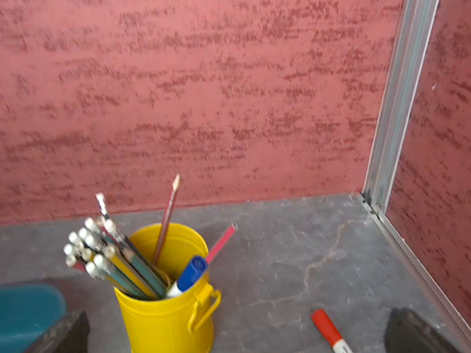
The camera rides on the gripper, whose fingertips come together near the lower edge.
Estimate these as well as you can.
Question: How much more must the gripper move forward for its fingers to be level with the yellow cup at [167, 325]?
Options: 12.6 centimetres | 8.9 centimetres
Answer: 12.6 centimetres

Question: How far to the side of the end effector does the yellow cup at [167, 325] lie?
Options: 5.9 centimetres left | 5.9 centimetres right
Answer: 5.9 centimetres left

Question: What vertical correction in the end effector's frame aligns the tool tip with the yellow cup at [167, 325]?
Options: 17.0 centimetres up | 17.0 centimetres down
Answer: 17.0 centimetres down

